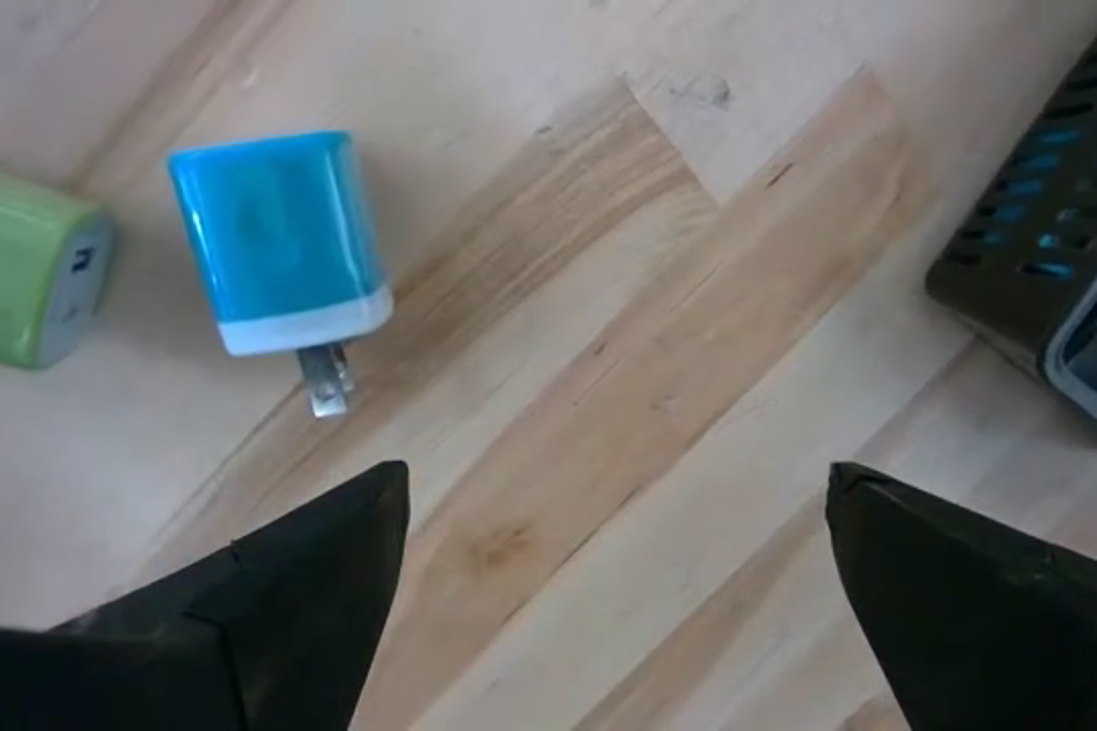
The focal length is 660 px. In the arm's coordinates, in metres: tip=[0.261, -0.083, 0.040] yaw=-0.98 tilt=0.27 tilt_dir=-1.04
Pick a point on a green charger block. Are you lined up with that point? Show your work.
Green charger block: pixel (9, 244)
Spot straight below the gripper: (541, 374)
Offset right in the image ≈ -0.089 m
Offset up in the image ≈ 0.039 m
Image right, in the arm's axes = (cos(yaw), sin(yaw)) = (cos(-0.98), sin(-0.98)) = (0.557, -0.830)
Image up, in the arm's axes = (-sin(yaw), cos(yaw)) = (0.830, 0.557)
Move = offset right × image right + offset up × image up = -0.089 × (0.557, -0.830) + 0.039 × (0.830, 0.557) = (-0.017, 0.096) m
New position = tip + move = (0.261, -0.083) + (-0.017, 0.096) = (0.244, 0.013) m
Length of the move = √((-0.017)² + 0.096²) = 0.097 m
Lined up (within 0.02 m)? 0.097 ≥ 0.02, so no
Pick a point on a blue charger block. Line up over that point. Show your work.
Blue charger block: pixel (271, 191)
Spot straight below the gripper: (541, 374)
Offset right in the image ≈ -0.051 m
Offset up in the image ≈ 0.046 m
Image right, in the arm's axes = (cos(yaw), sin(yaw)) = (cos(-0.98), sin(-0.98)) = (0.557, -0.830)
Image up, in the arm's axes = (-sin(yaw), cos(yaw)) = (0.830, 0.557)
Move = offset right × image right + offset up × image up = -0.051 × (0.557, -0.830) + 0.046 × (0.830, 0.557) = (0.010, 0.068) m
New position = tip + move = (0.261, -0.083) + (0.010, 0.068) = (0.271, -0.015) m
Length of the move = √(0.010² + 0.068²) = 0.069 m
Lined up to begin with (within 0.02 m)? 0.069 ≥ 0.02, so no
